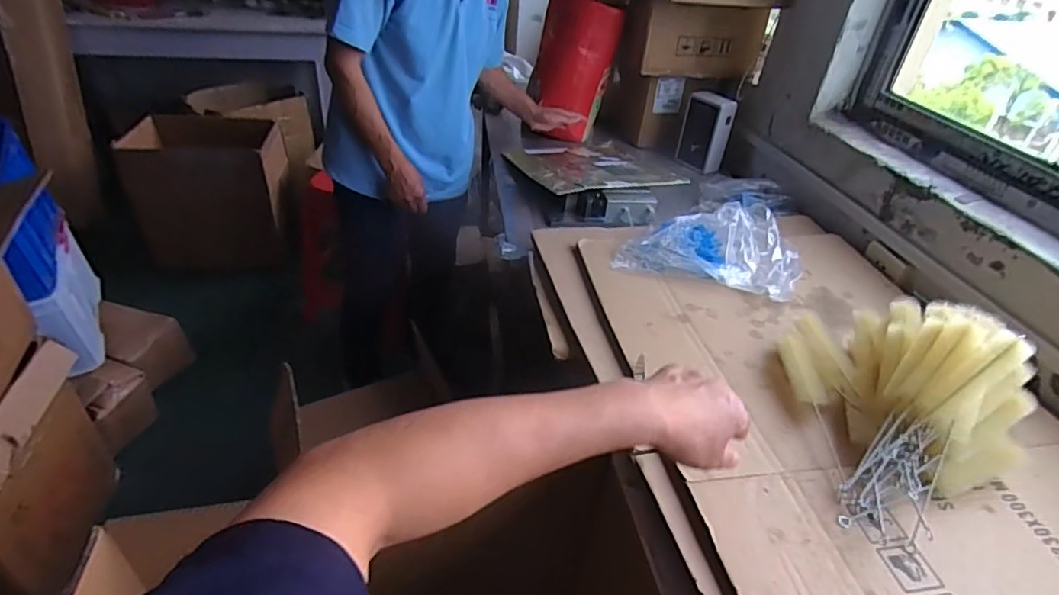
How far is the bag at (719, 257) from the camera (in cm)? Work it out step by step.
Opposite edges: (627, 241), (801, 277)
Actual size ≈ 30.4 cm
Size in the image = sqrt((801 - 627)^2 + (277 - 241)^2) = 178 px
Focal length ≈ 560 px
Distance = focal length * actual size / size in the image = 560 * 30.4 / 178 = 95.6 cm
